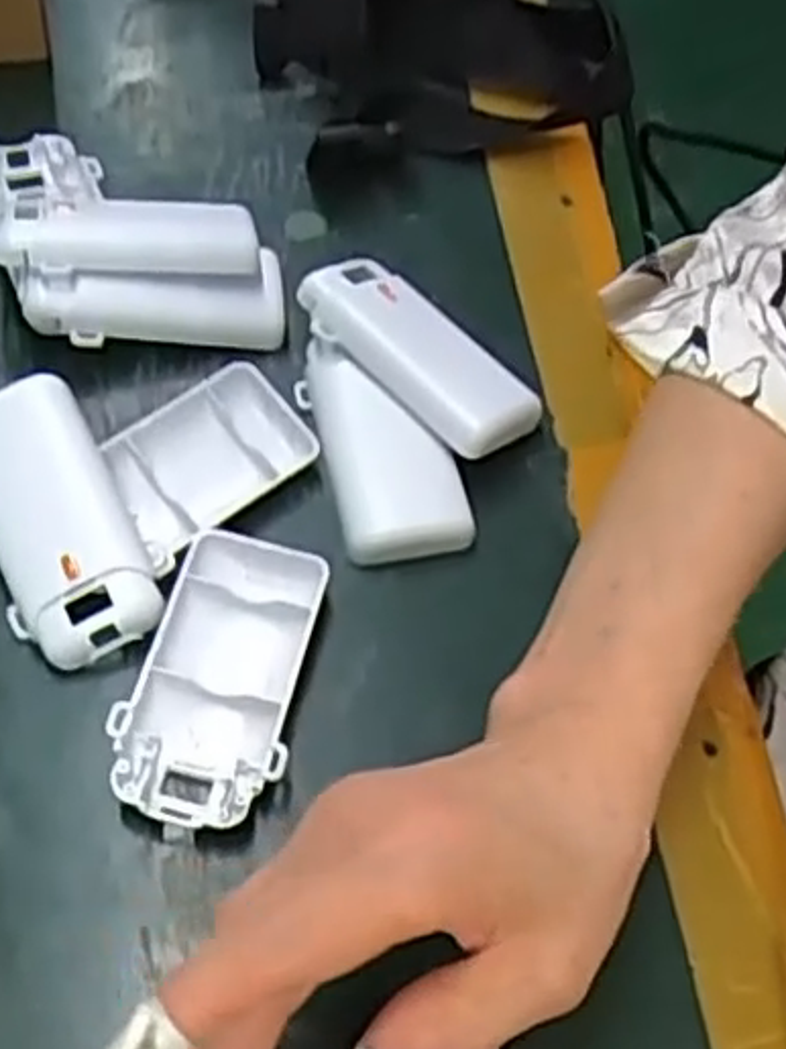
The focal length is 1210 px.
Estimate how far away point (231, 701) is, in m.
0.36
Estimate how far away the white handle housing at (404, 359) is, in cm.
43.0
